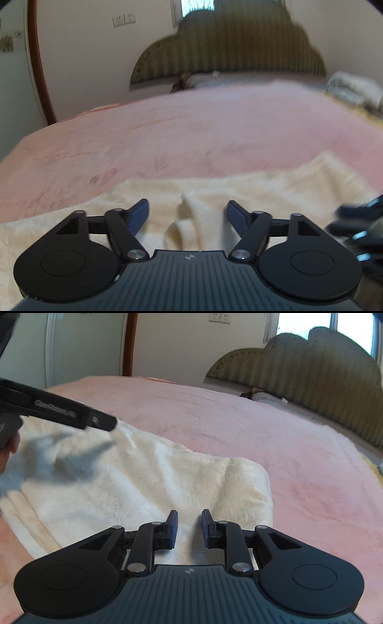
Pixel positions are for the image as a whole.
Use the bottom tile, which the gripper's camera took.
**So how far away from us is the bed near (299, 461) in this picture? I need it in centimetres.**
Somewhere near 26.5 centimetres.

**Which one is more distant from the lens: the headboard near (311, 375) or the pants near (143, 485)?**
The farther one is the headboard.

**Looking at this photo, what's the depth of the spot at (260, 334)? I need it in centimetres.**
About 102.2 centimetres from the camera.

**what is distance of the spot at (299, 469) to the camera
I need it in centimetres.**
Depth: 24.4 centimetres.

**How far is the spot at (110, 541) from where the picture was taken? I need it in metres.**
Its depth is about 0.071 metres.

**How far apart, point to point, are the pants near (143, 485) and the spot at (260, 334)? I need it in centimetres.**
Just about 154.6 centimetres.

